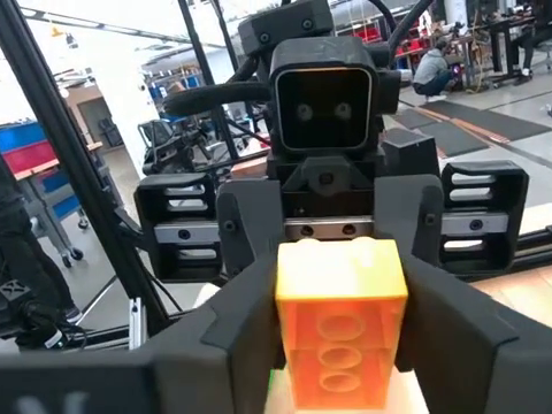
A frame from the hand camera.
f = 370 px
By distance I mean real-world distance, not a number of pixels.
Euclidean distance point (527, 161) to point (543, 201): 77 centimetres
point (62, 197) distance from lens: 366 centimetres
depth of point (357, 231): 17 centimetres
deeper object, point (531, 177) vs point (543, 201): point (531, 177)
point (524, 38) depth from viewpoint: 496 centimetres
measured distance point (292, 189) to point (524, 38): 642 centimetres
